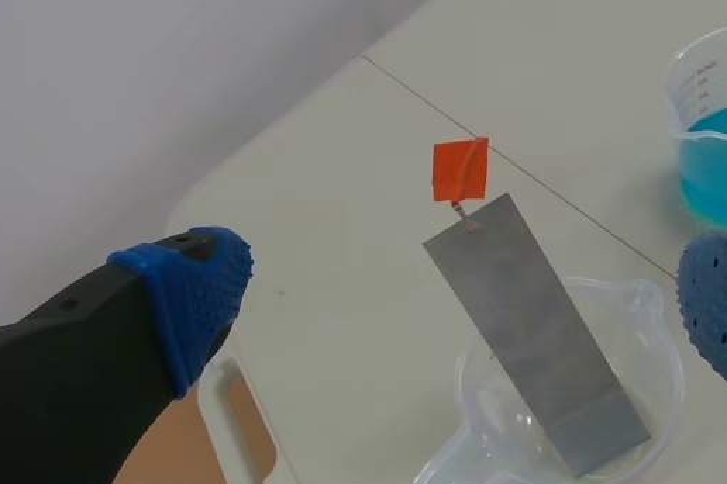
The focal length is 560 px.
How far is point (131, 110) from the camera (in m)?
0.62
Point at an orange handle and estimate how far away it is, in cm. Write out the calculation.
Pixel: (461, 170)
Opposite edges: (433, 173), (486, 173)
Apparent size = 486 - 433 = 53 px
Physical size ~ 2.1 cm
Depth = focal length * physical size / apparent size = 560 * 2.1 / 53 = 22.2 cm
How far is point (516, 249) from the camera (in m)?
0.25
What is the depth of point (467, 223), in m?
0.24
